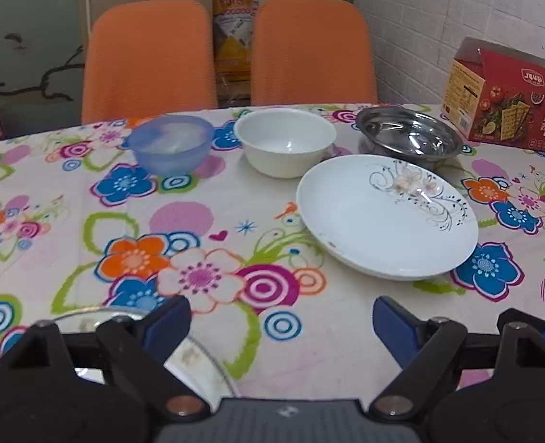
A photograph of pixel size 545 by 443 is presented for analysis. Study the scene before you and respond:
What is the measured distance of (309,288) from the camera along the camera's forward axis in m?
0.284

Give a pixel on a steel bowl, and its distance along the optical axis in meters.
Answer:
(410, 133), 0.459 meters

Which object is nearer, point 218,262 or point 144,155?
point 218,262

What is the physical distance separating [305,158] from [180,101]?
24.56 inches

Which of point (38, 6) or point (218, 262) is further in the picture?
point (38, 6)

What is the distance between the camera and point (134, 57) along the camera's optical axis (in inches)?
32.10

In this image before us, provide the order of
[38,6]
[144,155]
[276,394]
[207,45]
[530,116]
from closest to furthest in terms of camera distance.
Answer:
[276,394], [144,155], [530,116], [207,45], [38,6]

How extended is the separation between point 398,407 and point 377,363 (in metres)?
0.191

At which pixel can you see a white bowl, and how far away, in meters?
[285, 141], 0.447 meters

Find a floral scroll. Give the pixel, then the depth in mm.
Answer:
(412, 185), 379 mm

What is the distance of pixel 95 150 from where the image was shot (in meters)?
0.439

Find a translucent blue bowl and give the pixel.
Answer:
(170, 143)

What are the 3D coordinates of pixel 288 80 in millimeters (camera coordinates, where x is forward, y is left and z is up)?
(937, -42, 390)

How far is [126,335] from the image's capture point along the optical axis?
88 mm

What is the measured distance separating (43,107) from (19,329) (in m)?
1.463

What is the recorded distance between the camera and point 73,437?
46 millimetres

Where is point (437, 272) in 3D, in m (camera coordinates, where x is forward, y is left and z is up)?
(0.261, -0.131, -0.041)

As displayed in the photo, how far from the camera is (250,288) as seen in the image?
28.3 cm

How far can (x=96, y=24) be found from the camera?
2.519ft

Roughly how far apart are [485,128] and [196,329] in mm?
532

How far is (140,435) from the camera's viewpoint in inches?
1.98
